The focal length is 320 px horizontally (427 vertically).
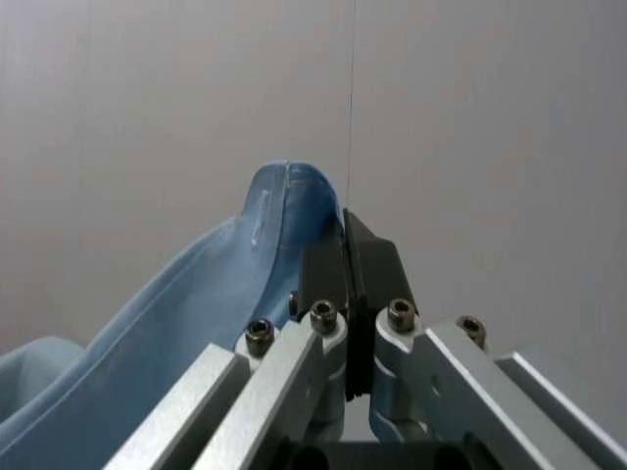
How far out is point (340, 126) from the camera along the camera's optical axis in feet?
1.826

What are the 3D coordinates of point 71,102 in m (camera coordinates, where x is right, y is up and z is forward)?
(-0.952, 0.398, 1.254)

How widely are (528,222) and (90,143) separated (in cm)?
132.6

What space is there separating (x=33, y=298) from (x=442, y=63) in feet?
5.567

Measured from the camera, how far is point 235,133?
717 mm

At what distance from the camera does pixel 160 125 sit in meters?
0.898

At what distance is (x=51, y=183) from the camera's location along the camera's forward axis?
133.1 centimetres

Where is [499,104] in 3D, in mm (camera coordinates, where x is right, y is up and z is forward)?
(246, 129, 413)

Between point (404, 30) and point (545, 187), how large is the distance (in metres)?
0.272

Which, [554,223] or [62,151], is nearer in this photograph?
[554,223]

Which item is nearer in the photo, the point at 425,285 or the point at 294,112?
the point at 425,285

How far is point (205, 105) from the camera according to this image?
79.2 centimetres

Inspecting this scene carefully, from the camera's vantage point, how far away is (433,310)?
44.7cm

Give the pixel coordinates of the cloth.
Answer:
[264, 244]

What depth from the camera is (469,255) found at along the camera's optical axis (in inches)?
16.59

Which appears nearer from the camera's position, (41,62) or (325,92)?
(325,92)

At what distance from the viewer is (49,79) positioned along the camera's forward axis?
1391mm

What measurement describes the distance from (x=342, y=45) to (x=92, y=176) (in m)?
1.000
